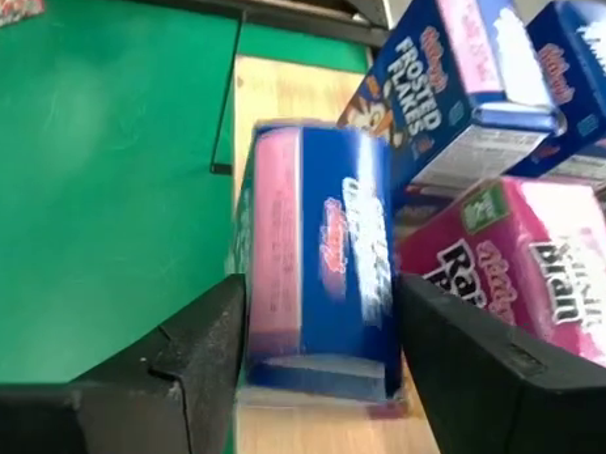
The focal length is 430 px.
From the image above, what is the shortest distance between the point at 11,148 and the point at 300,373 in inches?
14.98

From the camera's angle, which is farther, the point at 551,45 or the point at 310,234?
the point at 551,45

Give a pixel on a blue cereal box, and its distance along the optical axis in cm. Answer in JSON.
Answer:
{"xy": [317, 259], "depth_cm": 10.0}

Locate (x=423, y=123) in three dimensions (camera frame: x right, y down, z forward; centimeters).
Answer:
(4.9, -4.3, 17.6)

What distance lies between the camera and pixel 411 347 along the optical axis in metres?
0.10

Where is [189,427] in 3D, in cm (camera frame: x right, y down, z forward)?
(-1.7, 3.0, 6.3)

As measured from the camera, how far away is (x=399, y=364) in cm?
10.1

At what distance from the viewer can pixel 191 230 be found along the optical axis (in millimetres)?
381

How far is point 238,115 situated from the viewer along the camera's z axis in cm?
26.6

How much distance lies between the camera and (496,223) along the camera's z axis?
0.444 ft

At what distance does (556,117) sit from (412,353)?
11.4 cm

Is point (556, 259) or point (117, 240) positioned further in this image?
point (117, 240)

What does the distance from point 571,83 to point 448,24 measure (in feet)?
0.21

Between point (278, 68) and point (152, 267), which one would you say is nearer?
point (278, 68)

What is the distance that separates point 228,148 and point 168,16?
186 millimetres

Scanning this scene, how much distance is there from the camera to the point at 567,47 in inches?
7.30

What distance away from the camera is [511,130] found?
0.15 meters

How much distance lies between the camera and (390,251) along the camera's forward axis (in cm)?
11.0
